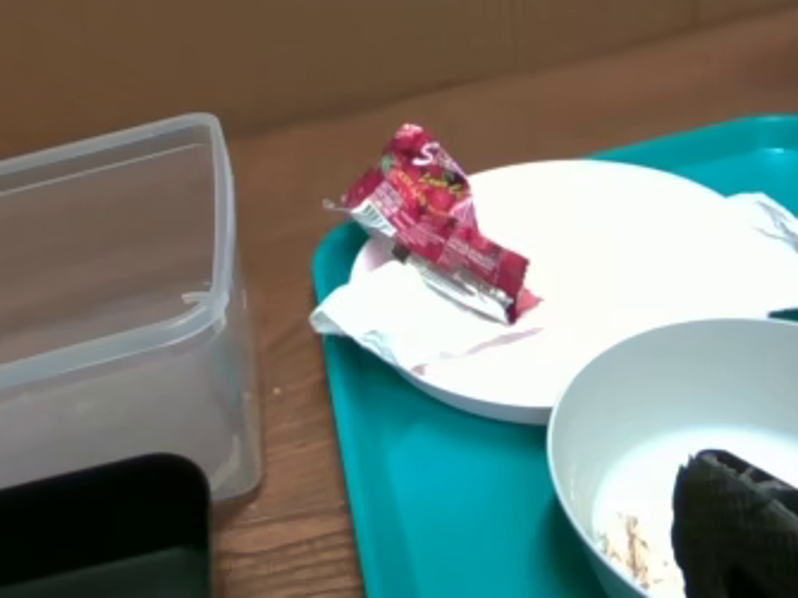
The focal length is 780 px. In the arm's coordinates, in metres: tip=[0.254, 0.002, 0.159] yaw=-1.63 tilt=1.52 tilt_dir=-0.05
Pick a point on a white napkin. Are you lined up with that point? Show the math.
White napkin: at (787, 264)
Going straight down, the gripper lands: below the picture
Gap right in the picture ≈ 0.168 m
Gap up in the picture ≈ 0.187 m
Picture right, in the arm's axes = (cos(yaw), sin(yaw)) = (cos(-1.63), sin(-1.63)) = (-0.059, -0.998)
Picture up, in the arm's axes = (-sin(yaw), cos(yaw)) = (0.998, -0.059)
Move = gap right · picture right + gap up · picture up = 0.168 · (-0.059, -0.998) + 0.187 · (0.998, -0.059) = (0.177, -0.179) m
Target = tip + move = (0.254, 0.002) + (0.177, -0.179) = (0.431, -0.177) m
Length of the move = √(0.177² + (-0.179)²) = 0.252 m
Lined up (within 0.02 m)? 0.252 ≥ 0.02, so no
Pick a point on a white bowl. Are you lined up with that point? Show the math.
White bowl: at (770, 391)
Going straight down, the gripper lands: below the picture
Gap right in the picture ≈ 0.132 m
Gap up in the picture ≈ 0.128 m
Picture right, in the arm's axes = (cos(yaw), sin(yaw)) = (cos(-1.63), sin(-1.63)) = (-0.059, -0.998)
Picture up, in the arm's axes = (-sin(yaw), cos(yaw)) = (0.998, -0.059)
Move = gap right · picture right + gap up · picture up = 0.132 · (-0.059, -0.998) + 0.128 · (0.998, -0.059) = (0.120, -0.139) m
Target = tip + move = (0.254, 0.002) + (0.120, -0.139) = (0.374, -0.137) m
Length of the move = √(0.120² + (-0.139)²) = 0.184 m
Lined up (within 0.02 m)? 0.184 ≥ 0.02, so no
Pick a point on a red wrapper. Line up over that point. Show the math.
Red wrapper: at (409, 202)
Going straight down, the gripper lands: below the picture
Gap right in the picture ≈ 0.028 m
Gap up in the picture ≈ 0.271 m
Picture right, in the arm's axes = (cos(yaw), sin(yaw)) = (cos(-1.63), sin(-1.63)) = (-0.059, -0.998)
Picture up, in the arm's axes = (-sin(yaw), cos(yaw)) = (0.998, -0.059)
Move = gap right · picture right + gap up · picture up = 0.028 · (-0.059, -0.998) + 0.271 · (0.998, -0.059) = (0.269, -0.044) m
Target = tip + move = (0.254, 0.002) + (0.269, -0.044) = (0.523, -0.042) m
Length of the move = √(0.269² + (-0.044)²) = 0.273 m
Lined up already (within 0.02 m)? 0.273 ≥ 0.02, so no
